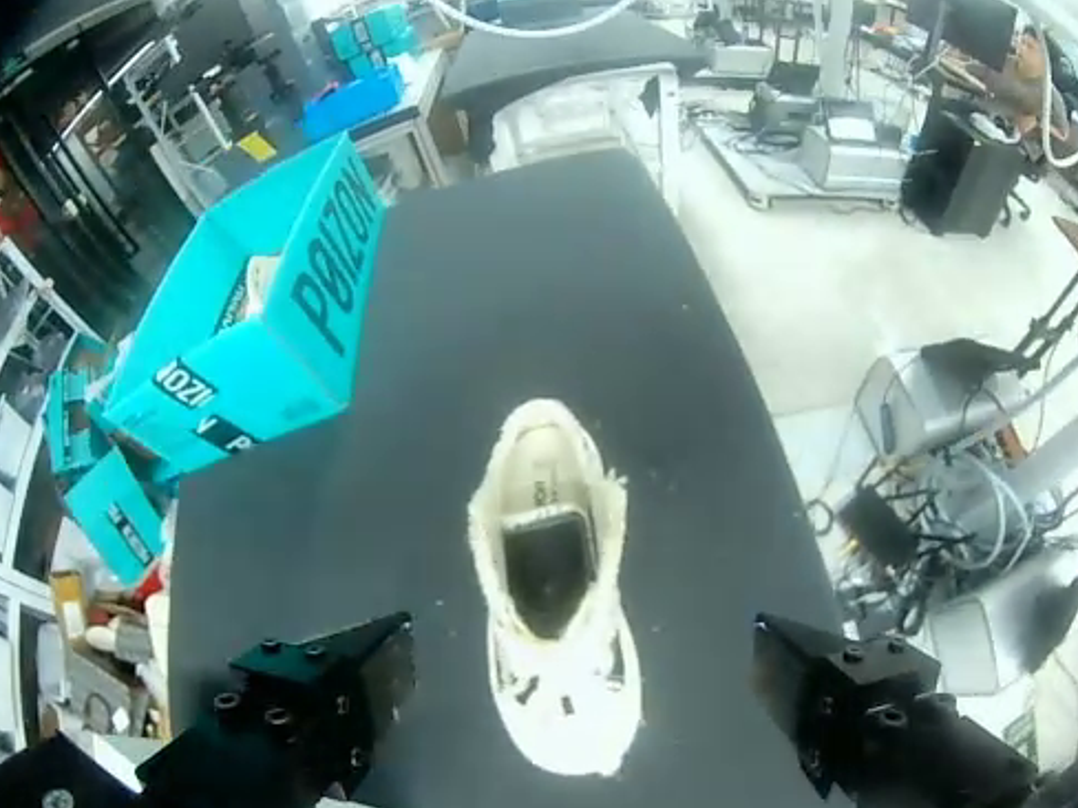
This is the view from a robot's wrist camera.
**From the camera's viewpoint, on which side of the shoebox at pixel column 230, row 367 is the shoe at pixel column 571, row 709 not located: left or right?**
left

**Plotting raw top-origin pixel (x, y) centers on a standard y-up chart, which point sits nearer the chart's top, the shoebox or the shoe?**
the shoe

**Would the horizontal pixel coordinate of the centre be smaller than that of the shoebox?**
no

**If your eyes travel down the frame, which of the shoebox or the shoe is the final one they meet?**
the shoe

